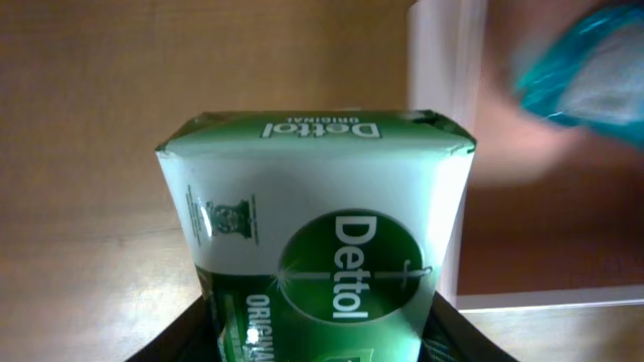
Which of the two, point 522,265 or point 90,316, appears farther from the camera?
point 90,316

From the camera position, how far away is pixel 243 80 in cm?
24.2

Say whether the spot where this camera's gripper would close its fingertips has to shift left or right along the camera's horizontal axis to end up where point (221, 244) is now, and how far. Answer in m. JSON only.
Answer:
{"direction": "left", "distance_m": 0.019}

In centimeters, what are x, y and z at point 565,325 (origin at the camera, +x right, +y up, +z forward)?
(24.6, -14.6, 32.9)

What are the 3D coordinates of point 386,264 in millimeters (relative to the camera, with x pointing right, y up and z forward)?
(13, -16, 65)

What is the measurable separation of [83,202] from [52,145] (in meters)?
0.051

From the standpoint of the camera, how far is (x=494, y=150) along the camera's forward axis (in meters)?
0.260

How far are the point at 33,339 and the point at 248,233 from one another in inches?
16.42

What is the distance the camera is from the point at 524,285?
0.222 m

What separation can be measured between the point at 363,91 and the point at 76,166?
0.786 feet

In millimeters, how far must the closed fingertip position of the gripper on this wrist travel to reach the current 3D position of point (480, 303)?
157

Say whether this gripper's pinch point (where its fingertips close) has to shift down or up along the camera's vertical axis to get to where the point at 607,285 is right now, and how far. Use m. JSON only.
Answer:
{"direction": "down", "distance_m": 0.036}

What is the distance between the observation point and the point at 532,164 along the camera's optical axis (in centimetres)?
26.4

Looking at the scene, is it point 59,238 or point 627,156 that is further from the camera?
point 59,238

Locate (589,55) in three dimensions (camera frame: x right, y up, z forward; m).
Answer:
(0.162, 0.077, 0.197)

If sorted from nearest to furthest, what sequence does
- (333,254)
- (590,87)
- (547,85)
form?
1. (333,254)
2. (590,87)
3. (547,85)

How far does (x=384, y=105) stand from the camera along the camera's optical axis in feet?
0.818

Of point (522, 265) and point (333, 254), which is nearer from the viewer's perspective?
point (333, 254)

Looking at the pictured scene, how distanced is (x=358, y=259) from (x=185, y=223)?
0.112ft

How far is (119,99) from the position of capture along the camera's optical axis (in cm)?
24.6

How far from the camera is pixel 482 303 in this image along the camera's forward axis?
0.207 meters

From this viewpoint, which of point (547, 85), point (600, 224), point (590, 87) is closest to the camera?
point (590, 87)

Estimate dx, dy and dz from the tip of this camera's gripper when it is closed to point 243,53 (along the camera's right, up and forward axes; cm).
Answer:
(-5.7, 12.6, 14.0)

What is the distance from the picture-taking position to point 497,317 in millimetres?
325

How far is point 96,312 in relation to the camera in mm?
319

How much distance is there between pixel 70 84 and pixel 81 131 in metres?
0.035

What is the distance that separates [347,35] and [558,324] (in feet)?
1.141
